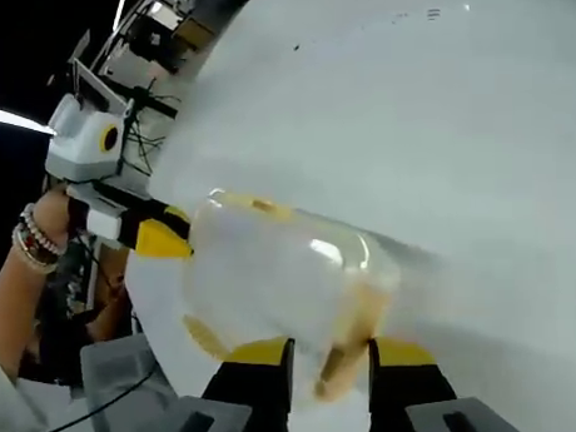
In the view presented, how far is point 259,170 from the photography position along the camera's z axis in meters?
0.315

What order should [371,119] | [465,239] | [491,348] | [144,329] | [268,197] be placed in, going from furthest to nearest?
[144,329]
[268,197]
[371,119]
[465,239]
[491,348]

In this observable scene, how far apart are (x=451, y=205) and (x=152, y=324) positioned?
1.766ft

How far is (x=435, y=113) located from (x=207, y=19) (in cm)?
532.5

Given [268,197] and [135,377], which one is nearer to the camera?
[268,197]

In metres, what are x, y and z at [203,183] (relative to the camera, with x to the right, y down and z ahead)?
(-0.138, -0.053, 0.415)

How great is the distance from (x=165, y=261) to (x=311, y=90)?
0.380 meters

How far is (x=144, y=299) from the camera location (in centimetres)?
50.9

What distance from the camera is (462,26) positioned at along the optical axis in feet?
0.567

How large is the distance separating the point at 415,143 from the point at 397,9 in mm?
215

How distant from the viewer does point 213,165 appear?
1.337ft

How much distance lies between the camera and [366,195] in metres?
0.206

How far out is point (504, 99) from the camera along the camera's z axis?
0.455ft

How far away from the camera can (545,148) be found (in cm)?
11.2

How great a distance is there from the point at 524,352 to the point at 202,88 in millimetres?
769

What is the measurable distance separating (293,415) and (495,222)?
0.229 metres

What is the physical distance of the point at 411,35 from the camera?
0.215 metres

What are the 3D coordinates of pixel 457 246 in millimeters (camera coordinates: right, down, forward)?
(109, 19, 146)

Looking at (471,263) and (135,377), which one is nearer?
(471,263)

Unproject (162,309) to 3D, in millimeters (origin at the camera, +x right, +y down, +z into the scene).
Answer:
(-236, 168, 427)

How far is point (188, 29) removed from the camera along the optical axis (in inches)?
148.60

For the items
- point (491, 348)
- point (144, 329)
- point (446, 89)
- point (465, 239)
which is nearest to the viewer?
point (491, 348)
